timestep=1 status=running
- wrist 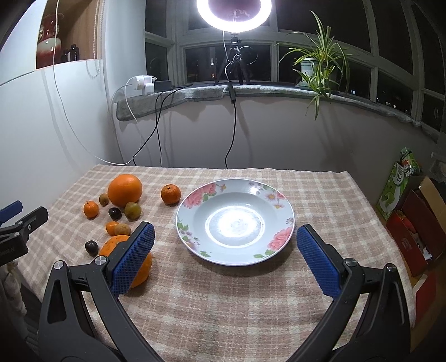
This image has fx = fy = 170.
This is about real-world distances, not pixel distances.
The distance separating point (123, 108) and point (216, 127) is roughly 14.1 inches.
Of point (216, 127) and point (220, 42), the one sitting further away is point (220, 42).
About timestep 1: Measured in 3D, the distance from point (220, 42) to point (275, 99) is 35.0 inches.
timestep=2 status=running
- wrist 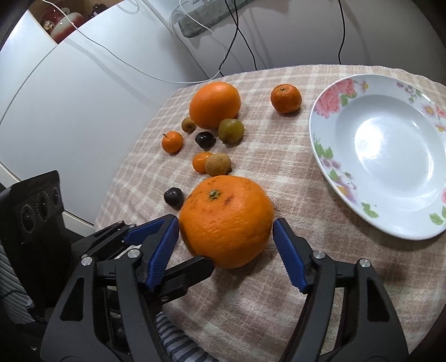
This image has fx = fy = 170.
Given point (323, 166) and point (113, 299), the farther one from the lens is point (323, 166).
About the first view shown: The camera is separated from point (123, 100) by 20.0 inches.
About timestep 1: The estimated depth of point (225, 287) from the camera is 6.9 inches.
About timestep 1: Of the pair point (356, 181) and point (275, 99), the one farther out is point (356, 181).
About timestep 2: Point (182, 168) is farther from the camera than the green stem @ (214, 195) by 5.0 inches.
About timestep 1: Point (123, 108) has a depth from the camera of 20.4 inches.
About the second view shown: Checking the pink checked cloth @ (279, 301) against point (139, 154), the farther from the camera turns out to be point (139, 154).
